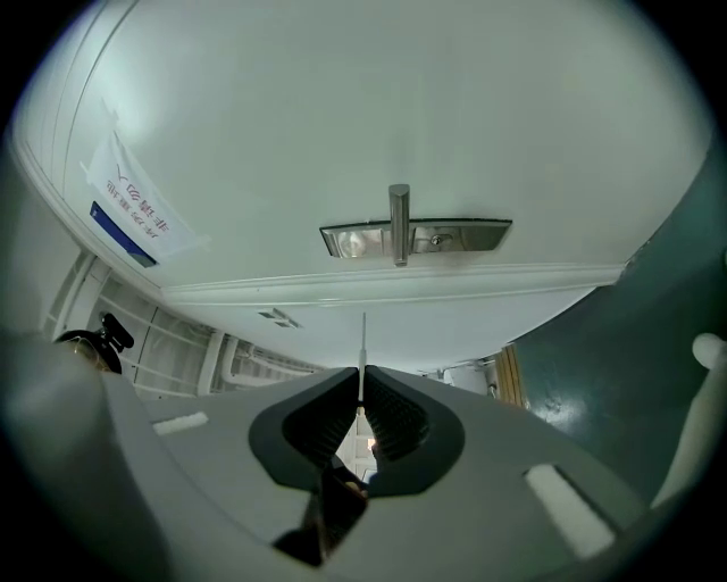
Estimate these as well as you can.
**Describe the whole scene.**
A wide fisheye view shows a pale door with a metal handle and plate, and a paper sign with red writing is stuck to it. Dark gripper jaws on a grey body fill the lower part of the view. A dark green floor is visible on the right, and white rails or shelving can be seen on the left.

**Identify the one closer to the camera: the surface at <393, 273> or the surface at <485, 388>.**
Measured from the camera, the closer of the surface at <393, 273> and the surface at <485, 388> is the surface at <393, 273>.

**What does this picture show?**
A robot gripper's dark jaws point toward a pale door with a metal lever handle.

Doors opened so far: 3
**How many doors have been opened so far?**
3 doors

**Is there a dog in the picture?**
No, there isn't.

